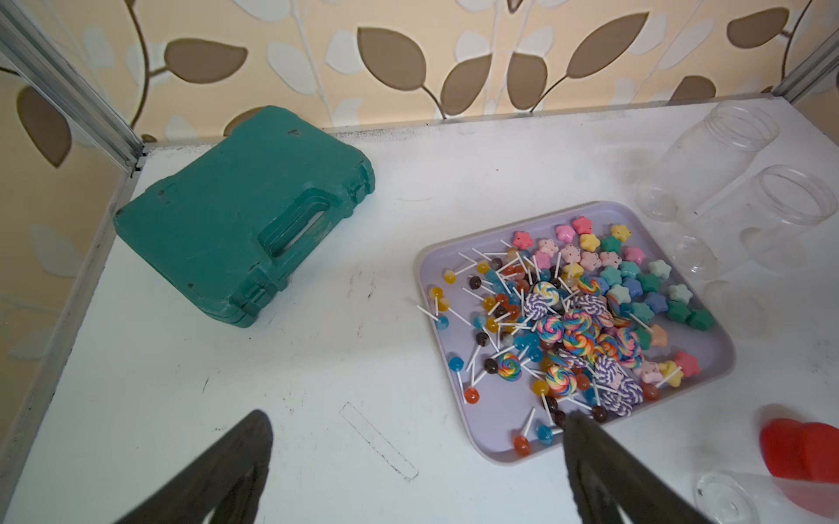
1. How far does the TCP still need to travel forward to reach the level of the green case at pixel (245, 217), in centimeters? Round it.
25 centimeters or so.
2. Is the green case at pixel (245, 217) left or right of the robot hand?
From what I can see, left.
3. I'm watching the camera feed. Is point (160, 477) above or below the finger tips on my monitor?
In the image, point (160, 477) is below the finger tips.
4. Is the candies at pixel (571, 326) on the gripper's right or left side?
From what I can see, right.
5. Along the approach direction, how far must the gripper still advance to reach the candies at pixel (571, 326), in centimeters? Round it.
About 18 centimeters along the axis.
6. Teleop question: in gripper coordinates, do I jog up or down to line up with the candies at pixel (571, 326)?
Shift down.
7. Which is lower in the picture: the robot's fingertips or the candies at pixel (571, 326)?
The robot's fingertips are lower in the picture.
